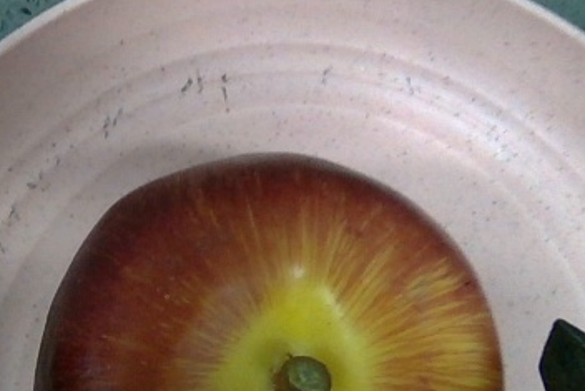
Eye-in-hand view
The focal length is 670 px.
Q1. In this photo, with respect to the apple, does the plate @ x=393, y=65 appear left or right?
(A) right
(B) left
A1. (A) right

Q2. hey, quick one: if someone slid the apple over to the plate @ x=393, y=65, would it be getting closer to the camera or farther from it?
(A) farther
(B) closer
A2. (A) farther

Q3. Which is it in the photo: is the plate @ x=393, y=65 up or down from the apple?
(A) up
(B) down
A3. (A) up

